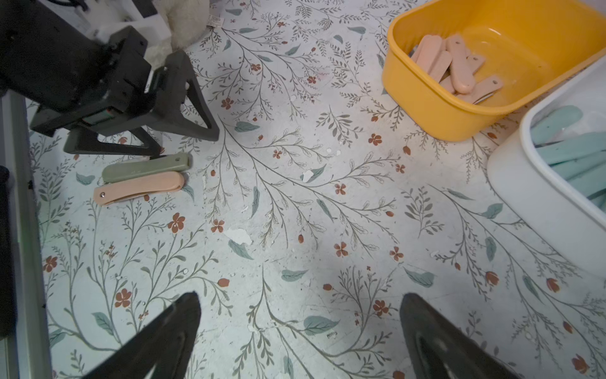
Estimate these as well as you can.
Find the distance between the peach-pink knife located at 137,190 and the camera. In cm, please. 24.1 centimetres
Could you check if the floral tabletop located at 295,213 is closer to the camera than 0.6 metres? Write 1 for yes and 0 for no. 1
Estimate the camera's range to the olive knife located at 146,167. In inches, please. 9.9 inches
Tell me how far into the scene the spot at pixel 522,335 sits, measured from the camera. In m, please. 0.186 metres
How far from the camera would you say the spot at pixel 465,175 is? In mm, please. 248 millimetres
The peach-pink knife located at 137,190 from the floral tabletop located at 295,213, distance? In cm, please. 18.1 centimetres
